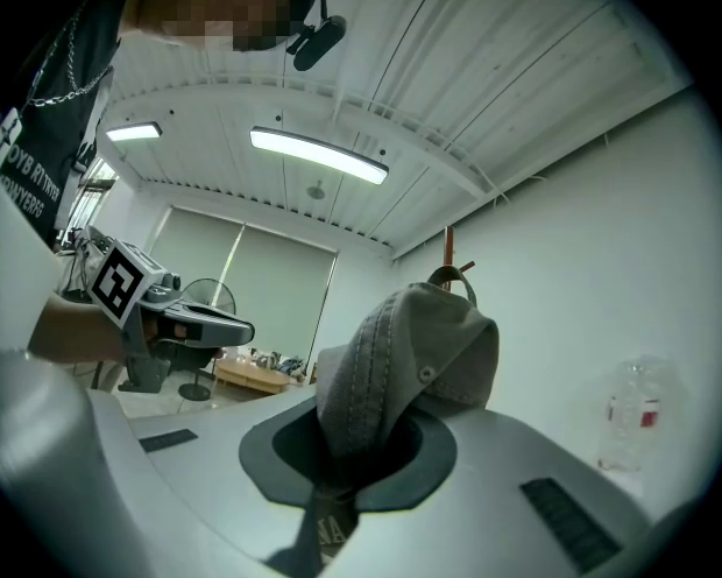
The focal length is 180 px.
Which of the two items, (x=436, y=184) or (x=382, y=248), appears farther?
(x=382, y=248)

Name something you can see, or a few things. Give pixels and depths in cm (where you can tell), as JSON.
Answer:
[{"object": "cap", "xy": [396, 357]}, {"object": "coat rack", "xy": [450, 253], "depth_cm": 58.2}]

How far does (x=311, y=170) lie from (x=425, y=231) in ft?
5.301

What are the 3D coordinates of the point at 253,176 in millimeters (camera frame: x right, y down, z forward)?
(-1454, -1530, 1932)

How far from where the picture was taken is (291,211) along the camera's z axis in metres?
2.653

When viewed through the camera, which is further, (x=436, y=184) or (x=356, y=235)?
(x=356, y=235)

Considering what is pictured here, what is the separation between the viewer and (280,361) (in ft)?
8.027

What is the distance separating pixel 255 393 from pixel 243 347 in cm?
69.8

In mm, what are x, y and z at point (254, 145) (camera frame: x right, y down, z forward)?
(-888, -1211, 1098)

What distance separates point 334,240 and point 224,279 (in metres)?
1.922

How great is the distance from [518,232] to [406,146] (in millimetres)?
1147

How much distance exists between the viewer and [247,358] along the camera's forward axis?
2.248m

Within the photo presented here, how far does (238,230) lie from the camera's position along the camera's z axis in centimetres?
254.5

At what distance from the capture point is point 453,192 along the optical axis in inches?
64.52

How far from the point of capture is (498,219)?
4.465ft

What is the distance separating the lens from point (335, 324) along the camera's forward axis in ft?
9.000

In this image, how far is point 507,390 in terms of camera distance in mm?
899

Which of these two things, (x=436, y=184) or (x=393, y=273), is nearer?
(x=436, y=184)
